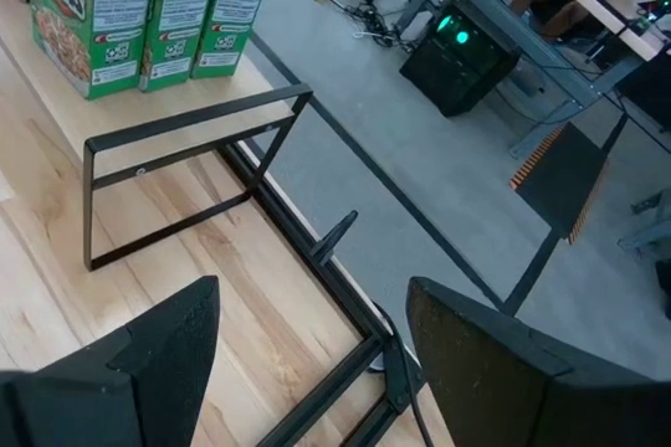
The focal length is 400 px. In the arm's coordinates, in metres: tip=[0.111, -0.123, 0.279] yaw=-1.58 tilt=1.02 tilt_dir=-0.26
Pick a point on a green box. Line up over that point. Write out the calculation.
Green box: pixel (175, 24)
Where the gripper would land: (163, 436)
Offset right in the picture ≈ -0.059 m, ignoring height (the point only appears right of the landing spot because of the viewpoint)
Offset up in the picture ≈ 0.234 m
Picture right, in the arm's axes = (cos(yaw), sin(yaw)) = (cos(-1.58), sin(-1.58)) = (-0.009, -1.000)
Picture up, in the arm's axes = (-sin(yaw), cos(yaw)) = (1.000, -0.009)
Move = offset right × picture right + offset up × picture up = -0.059 × (-0.009, -1.000) + 0.234 × (1.000, -0.009) = (0.235, 0.057) m
Goal = tip + move = (0.111, -0.123) + (0.235, 0.057) = (0.346, -0.066) m
Distance to move = √(0.235² + 0.057²) = 0.242 m
Already lined up (within 0.02 m)? 0.242 ≥ 0.02, so no
